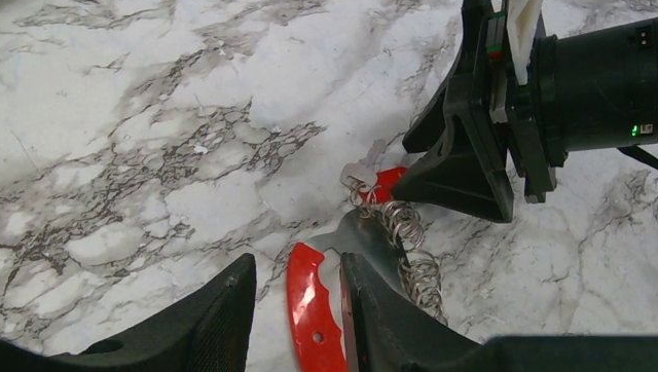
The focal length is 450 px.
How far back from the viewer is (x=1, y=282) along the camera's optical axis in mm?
226

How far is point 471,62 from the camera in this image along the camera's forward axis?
243mm

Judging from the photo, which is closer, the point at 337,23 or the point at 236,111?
the point at 236,111

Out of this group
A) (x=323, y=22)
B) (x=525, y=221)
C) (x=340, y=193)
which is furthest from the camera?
(x=323, y=22)

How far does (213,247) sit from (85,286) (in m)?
0.072

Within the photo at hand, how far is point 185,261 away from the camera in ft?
0.846

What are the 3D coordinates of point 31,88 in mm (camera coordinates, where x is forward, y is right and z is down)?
(280, -189, -62)

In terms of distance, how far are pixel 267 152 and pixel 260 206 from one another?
0.135 feet

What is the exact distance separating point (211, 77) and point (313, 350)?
0.660 feet

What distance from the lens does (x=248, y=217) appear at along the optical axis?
282 mm

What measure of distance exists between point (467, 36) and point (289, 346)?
7.74 inches

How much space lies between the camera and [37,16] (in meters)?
0.305

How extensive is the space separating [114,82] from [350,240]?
0.190 meters

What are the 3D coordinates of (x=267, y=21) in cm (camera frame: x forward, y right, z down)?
(36.3, -4.9, -13.2)

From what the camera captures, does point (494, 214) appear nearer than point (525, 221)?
Yes

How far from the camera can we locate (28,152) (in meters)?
0.261

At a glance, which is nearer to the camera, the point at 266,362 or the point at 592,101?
the point at 592,101

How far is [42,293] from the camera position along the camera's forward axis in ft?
0.752

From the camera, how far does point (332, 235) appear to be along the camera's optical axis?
11.50 inches

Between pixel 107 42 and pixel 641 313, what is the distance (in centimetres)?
43.9

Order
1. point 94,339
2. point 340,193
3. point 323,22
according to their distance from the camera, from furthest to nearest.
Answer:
point 323,22 → point 340,193 → point 94,339

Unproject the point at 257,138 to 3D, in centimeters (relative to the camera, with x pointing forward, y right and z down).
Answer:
(31.0, -5.0, -3.3)

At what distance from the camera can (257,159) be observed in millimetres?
302
